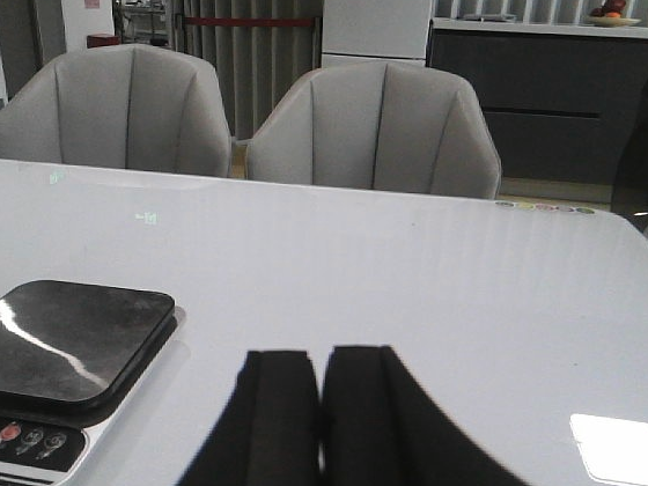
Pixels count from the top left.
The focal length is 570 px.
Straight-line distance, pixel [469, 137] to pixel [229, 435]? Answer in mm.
1008 millimetres.
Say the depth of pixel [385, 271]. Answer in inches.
24.3 inches.
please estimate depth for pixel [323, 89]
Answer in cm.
113.6 centimetres.
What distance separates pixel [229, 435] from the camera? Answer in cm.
8.3 centimetres.
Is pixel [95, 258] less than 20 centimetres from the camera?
No.
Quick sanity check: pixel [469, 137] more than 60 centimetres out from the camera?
Yes.
